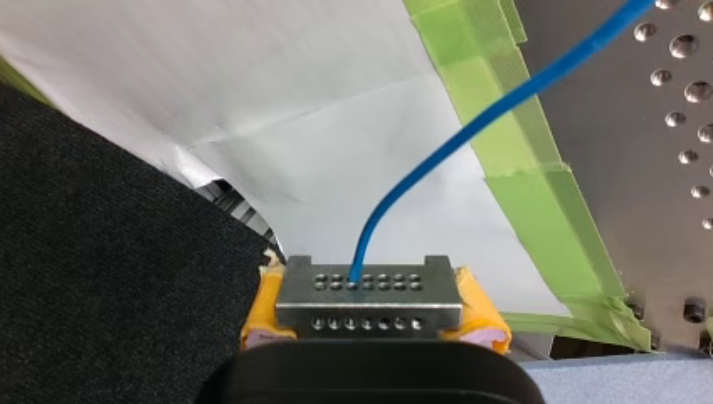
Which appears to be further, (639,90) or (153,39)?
(153,39)

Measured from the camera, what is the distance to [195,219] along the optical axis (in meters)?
0.463

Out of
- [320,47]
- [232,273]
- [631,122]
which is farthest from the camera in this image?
[232,273]

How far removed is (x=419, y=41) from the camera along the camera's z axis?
0.748 feet

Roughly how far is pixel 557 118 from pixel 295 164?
0.194m

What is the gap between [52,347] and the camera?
38.2cm

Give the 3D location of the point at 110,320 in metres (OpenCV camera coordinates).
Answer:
(-0.198, 0.083, 0.405)

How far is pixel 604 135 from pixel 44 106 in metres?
0.450

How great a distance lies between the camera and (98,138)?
454 mm

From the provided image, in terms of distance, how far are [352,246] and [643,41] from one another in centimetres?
25.6

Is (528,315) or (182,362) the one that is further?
(182,362)

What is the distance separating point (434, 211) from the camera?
31.1 centimetres

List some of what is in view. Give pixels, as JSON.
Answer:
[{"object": "blue cable", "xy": [471, 127]}]

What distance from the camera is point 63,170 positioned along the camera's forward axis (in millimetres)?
435

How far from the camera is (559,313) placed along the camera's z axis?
0.337 m

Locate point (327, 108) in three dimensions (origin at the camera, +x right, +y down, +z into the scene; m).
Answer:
(-0.019, -0.063, 0.298)

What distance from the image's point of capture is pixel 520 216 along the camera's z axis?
0.279 metres

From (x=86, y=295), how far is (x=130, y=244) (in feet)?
0.171
